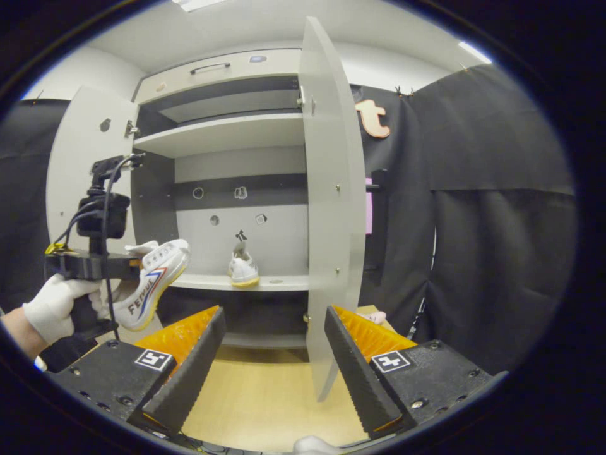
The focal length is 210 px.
As far as I can tell, the spot at (409,152) is 95.6 cm from the camera.
As far as I can tell, the spot at (372,188) is 20.9 cm from the camera.
As far as I can tell, the spot at (340,170) is 19.8 cm from the camera.
